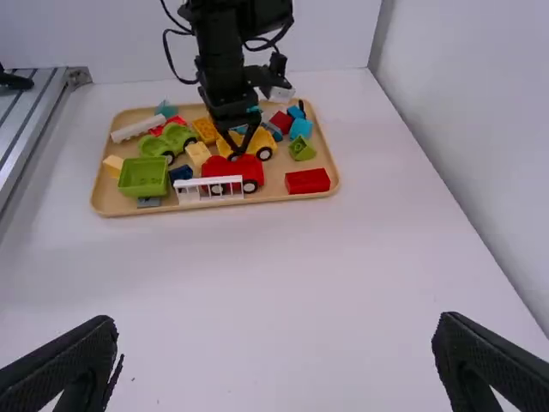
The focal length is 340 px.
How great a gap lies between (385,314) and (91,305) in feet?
1.158

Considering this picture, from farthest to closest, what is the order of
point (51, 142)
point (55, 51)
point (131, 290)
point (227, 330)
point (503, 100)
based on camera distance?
1. point (55, 51)
2. point (51, 142)
3. point (503, 100)
4. point (131, 290)
5. point (227, 330)

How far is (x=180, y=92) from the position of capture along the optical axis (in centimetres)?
70.8

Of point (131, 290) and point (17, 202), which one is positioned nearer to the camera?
point (131, 290)

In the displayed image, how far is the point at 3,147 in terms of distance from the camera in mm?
526

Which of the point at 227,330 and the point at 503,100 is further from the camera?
the point at 503,100

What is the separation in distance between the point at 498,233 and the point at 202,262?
42.2 cm

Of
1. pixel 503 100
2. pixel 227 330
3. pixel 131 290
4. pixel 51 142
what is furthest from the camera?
pixel 51 142

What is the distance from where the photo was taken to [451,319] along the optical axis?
8.7cm

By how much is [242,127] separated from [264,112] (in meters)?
0.097

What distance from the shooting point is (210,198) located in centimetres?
50.2

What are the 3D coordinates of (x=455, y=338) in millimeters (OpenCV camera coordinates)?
(45, 32, 84)

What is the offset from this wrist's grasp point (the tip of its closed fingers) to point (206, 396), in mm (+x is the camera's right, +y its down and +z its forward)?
(-71, 155, 246)

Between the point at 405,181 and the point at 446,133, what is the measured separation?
0.118 metres

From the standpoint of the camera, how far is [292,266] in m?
0.443

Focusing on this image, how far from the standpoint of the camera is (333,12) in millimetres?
696

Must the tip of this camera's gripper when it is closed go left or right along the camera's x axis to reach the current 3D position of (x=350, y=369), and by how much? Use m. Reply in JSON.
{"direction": "right", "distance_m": 0.080}

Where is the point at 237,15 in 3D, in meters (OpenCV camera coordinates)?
(-0.046, -0.233, 0.398)

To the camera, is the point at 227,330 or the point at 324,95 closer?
the point at 227,330

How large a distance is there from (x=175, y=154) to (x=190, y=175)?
8.3 centimetres

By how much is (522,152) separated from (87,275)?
58.3 centimetres

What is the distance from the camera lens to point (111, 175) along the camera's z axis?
0.534 metres

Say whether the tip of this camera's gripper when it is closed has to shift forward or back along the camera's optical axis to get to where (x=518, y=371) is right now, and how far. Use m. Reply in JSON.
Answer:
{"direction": "back", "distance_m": 0.032}

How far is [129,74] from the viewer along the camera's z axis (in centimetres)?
72.1

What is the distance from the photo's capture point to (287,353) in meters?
0.371

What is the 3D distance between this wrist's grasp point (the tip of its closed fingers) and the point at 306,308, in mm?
324

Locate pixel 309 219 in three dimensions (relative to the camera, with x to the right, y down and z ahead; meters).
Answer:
(0.049, 0.014, 0.495)
